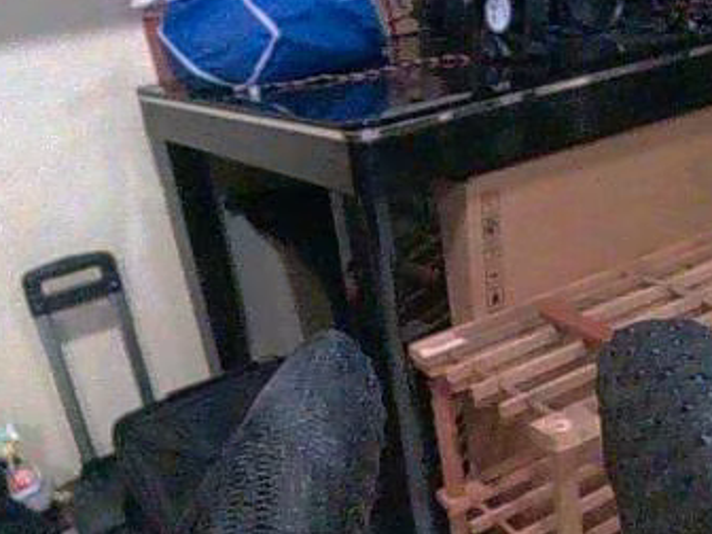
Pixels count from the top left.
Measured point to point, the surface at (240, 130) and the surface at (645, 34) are 0.505 meters apart.
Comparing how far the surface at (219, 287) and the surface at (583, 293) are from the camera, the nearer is the surface at (583, 293).
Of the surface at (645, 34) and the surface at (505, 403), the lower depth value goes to the surface at (505, 403).
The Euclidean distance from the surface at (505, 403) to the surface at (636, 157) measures 0.401 meters.
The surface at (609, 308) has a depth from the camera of 0.900 meters.
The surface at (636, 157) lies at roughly 0.996 meters from the camera.
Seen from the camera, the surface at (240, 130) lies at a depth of 1.007 meters.
